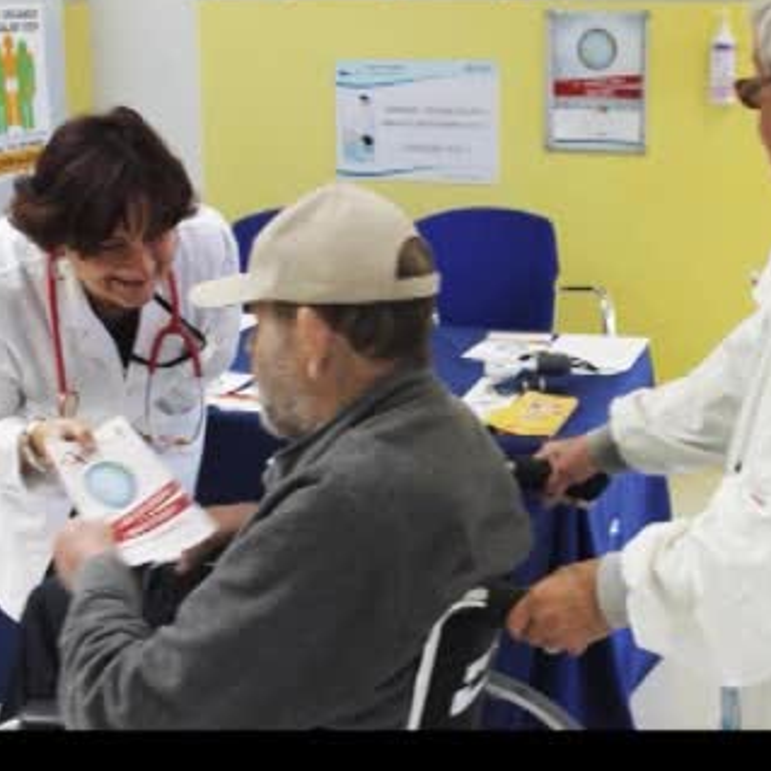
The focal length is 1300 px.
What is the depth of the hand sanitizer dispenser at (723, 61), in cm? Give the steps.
Edge pixels: (722, 17), (722, 105)
Actual size ≈ 27.8 cm
Size in the image = 105 - 17 = 88 px
Depth = focal length * actual size / size in the image = 1300 * 27.8 / 88 = 410.7 cm
